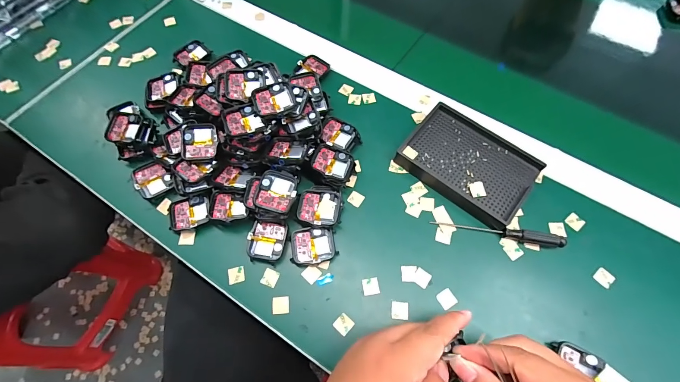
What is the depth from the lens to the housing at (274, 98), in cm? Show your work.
Edges: (252, 99), (295, 100)
Actual size across the view: about 4.5 cm
Size in the image = sqrt((295 - 252)^2 + (100 - 99)^2) = 43 px
Focal length: about 310 px
Depth = focal length * actual size / size in the image = 310 * 4.5 / 43 = 32.4 cm
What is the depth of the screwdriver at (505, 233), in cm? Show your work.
Edges: (430, 221), (565, 245)
Actual size across the view: about 14.1 cm
Size in the image = sqrt((565 - 430)^2 + (245 - 221)^2) = 137 px
Depth = focal length * actual size / size in the image = 310 * 14.1 / 137 = 31.9 cm
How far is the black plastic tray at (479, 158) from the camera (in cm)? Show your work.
Edges: (414, 129), (523, 201)
Actual size across the view: about 14.8 cm
Size in the image = sqrt((523 - 414)^2 + (201 - 129)^2) = 131 px
Depth = focal length * actual size / size in the image = 310 * 14.8 / 131 = 35.0 cm
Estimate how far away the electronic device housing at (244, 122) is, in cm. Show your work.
Edges: (223, 127), (262, 119)
Actual size across the view: about 4.1 cm
Size in the image = sqrt((262 - 223)^2 + (127 - 119)^2) = 40 px
Depth = focal length * actual size / size in the image = 310 * 4.1 / 40 = 31.8 cm
